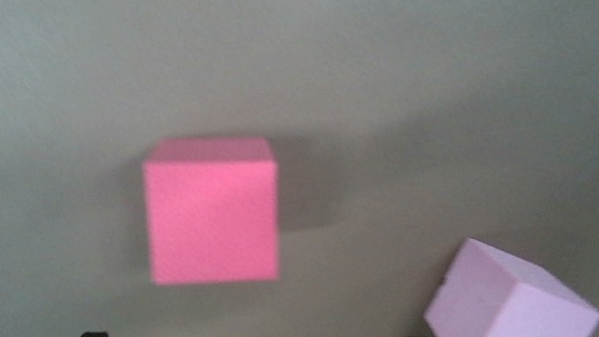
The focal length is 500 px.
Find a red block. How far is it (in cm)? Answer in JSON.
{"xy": [212, 209], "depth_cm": 23.1}
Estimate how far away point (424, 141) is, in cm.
29.6
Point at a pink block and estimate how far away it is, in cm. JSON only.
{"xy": [511, 320], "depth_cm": 26.1}
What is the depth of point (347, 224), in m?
0.305
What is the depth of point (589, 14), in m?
0.287
